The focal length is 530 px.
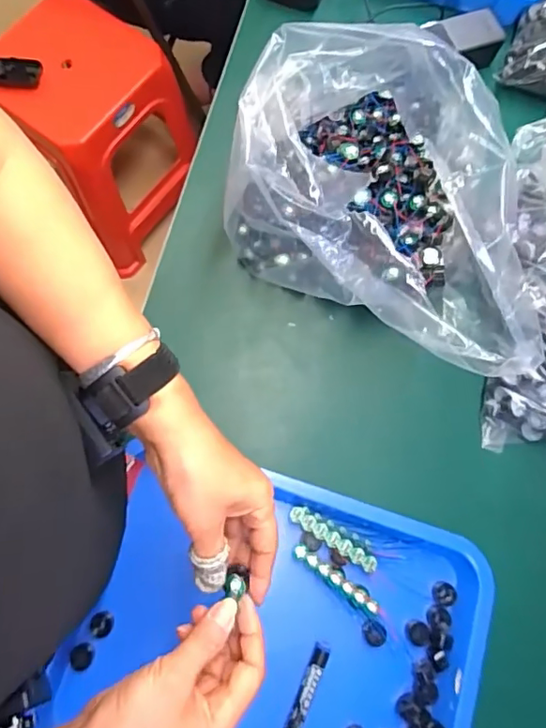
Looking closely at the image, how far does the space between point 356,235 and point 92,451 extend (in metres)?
0.253

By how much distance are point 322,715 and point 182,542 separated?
0.668ft

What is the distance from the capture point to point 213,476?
35.1 centimetres

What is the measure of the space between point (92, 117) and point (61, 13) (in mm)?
207

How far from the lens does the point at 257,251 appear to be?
1.881 feet

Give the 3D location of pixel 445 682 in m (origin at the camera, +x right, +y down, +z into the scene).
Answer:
(0.154, 0.286, 0.532)

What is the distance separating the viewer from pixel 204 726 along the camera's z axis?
346 millimetres

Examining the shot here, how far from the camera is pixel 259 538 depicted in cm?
38.4

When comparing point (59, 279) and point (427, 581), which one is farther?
point (427, 581)

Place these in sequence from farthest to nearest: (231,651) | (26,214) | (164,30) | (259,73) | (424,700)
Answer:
(164,30), (424,700), (259,73), (231,651), (26,214)

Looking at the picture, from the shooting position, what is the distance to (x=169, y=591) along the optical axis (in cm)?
57.9

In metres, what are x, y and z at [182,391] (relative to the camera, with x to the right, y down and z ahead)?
(-0.061, 0.015, 0.348)

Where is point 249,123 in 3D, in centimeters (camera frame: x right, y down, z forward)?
(-2.3, -21.5, 45.1)

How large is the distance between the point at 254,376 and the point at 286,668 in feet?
0.912

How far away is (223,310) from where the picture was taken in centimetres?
61.0

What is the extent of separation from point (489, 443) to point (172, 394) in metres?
0.388

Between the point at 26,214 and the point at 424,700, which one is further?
the point at 424,700

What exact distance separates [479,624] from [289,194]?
43.6 centimetres

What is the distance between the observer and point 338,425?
599 millimetres

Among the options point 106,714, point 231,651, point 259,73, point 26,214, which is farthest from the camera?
point 259,73

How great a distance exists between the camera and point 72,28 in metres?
0.954

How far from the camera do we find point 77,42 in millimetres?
953

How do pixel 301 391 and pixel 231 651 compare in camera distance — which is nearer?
pixel 231 651
